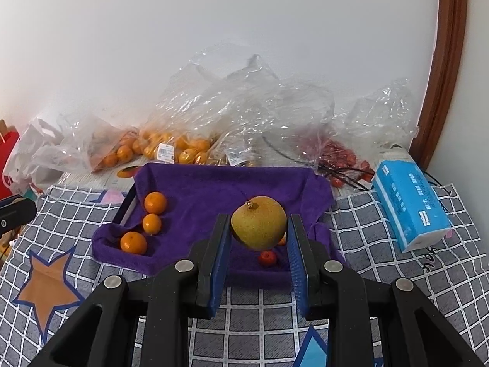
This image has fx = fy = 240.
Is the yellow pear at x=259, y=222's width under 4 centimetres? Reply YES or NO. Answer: YES
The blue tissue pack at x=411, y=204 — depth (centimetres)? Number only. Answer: 30.3
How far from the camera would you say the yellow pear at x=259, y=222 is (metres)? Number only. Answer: 0.106
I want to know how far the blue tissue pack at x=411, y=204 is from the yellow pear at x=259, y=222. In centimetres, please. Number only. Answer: 30.5
